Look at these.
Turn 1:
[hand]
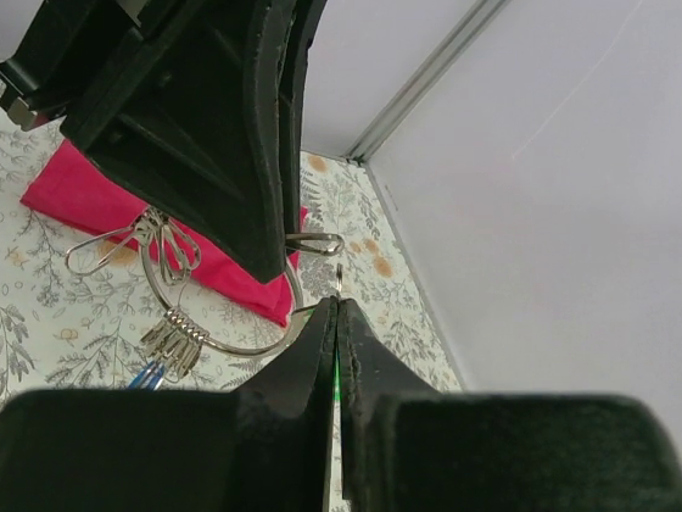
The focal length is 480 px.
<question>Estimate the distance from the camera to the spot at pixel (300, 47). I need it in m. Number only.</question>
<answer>0.149</answer>
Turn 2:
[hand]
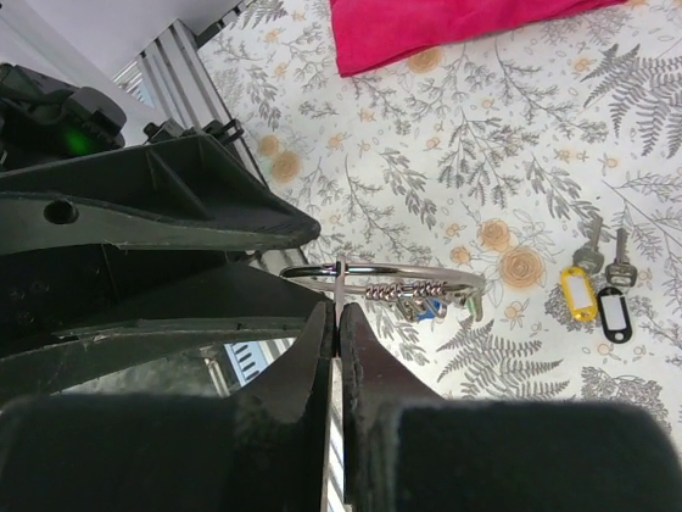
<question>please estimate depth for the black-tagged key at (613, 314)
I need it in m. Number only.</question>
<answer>0.408</answer>
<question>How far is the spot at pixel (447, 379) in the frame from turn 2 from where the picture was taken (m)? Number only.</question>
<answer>0.450</answer>
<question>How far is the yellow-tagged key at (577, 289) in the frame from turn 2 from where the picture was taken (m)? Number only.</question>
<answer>0.421</answer>
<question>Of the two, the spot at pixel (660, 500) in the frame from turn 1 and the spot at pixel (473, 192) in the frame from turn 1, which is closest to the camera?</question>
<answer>spot at pixel (660, 500) in the frame from turn 1</answer>
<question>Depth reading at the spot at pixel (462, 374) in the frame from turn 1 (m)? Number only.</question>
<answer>0.731</answer>
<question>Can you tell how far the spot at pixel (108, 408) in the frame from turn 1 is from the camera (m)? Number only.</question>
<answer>0.034</answer>
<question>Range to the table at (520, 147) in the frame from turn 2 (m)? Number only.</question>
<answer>0.471</answer>
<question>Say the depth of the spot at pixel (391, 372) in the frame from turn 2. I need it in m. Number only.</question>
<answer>0.088</answer>
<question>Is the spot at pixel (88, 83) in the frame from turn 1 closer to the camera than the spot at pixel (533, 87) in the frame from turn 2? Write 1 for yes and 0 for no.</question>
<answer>1</answer>
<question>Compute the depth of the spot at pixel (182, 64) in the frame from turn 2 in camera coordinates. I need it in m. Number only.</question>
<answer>0.673</answer>
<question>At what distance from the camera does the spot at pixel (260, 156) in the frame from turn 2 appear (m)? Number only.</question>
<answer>0.588</answer>
